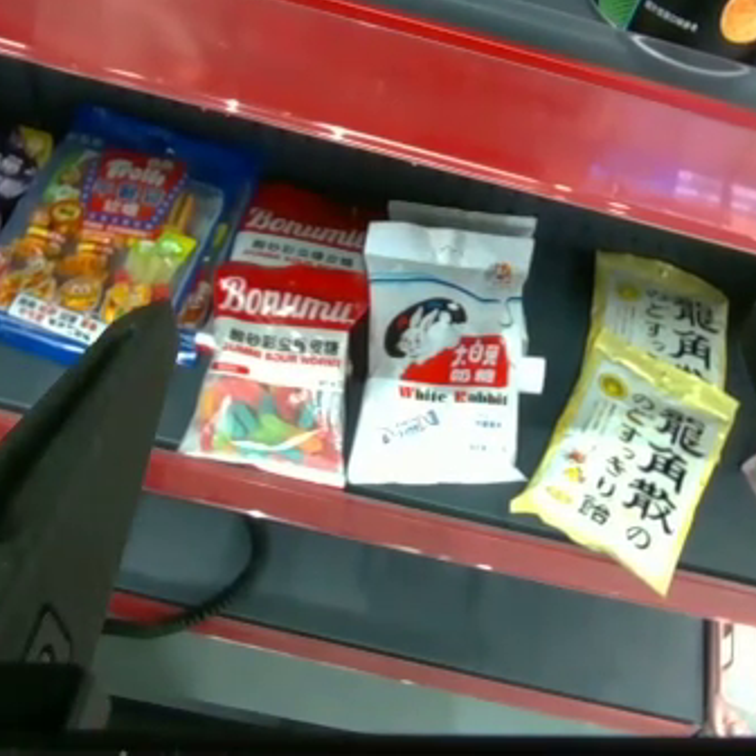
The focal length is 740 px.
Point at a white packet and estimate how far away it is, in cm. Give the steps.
Location: (435, 437)
Edge pixels: (434, 482), (447, 230)
Size in pixels = √((447 - 434)² + (482 - 230)²) = 252 px
Real size ≈ 21.4 cm
Distance from the camera = focal length × real size / size in pixels = 740 × 21.4 / 252 = 62.8 cm
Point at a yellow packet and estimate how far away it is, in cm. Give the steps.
Location: (635, 448)
Edge pixels: (559, 423), (701, 494)
Size in pixels = √((701 - 559)² + (494 - 423)²) = 159 px
Real size ≈ 12.9 cm
Distance from the camera = focal length × real size / size in pixels = 740 × 12.9 / 159 = 60.0 cm
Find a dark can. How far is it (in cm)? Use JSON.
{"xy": [714, 1], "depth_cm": 20.1}
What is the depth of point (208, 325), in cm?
59.5
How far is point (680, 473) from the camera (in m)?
0.607
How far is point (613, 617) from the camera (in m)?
0.952
